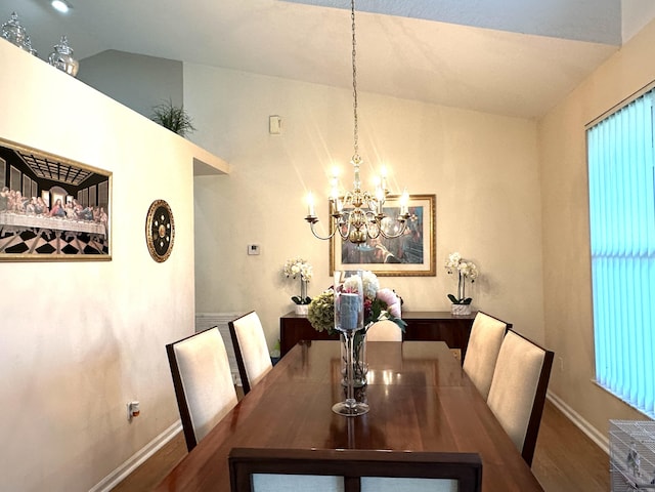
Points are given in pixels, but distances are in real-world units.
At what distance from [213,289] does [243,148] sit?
4.99ft

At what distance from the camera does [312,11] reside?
3.04 m

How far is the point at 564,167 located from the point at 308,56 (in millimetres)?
2374

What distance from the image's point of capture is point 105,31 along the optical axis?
4.08m

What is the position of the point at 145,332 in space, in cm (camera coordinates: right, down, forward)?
(-125, 60, 296)

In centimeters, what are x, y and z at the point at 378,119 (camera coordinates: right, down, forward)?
(51, -128, 434)

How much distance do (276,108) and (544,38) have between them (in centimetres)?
262

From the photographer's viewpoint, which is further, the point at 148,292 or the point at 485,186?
the point at 485,186

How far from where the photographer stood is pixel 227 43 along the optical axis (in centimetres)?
386

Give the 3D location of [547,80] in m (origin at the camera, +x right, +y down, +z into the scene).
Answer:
(1.65, -1.24, 3.22)

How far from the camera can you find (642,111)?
241cm

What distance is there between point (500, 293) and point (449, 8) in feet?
8.53

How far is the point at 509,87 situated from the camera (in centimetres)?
351

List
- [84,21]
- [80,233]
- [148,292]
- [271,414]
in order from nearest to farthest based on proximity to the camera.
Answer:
[271,414] < [80,233] < [148,292] < [84,21]

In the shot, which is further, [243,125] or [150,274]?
[243,125]

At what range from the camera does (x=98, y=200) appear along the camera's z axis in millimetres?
2500

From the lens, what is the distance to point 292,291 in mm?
4402

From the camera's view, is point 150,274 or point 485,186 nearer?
point 150,274

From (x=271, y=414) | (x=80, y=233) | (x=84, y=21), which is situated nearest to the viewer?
(x=271, y=414)

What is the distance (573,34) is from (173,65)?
3.77 m

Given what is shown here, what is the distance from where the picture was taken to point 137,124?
292 centimetres

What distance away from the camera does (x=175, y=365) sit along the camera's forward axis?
1.63 meters

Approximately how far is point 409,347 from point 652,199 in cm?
159
